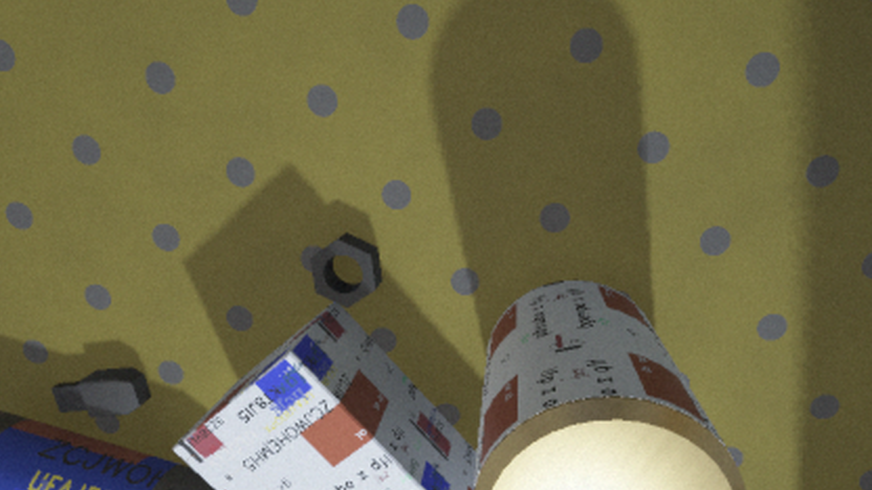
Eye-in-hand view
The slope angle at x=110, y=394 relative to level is 2°.
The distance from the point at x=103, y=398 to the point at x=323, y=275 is 123 mm.
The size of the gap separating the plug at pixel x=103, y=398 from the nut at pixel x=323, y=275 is 101 mm.
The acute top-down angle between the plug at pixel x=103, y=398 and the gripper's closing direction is 8°.
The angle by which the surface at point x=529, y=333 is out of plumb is 0°.
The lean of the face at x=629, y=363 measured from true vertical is 0°.
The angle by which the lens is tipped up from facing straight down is 15°.
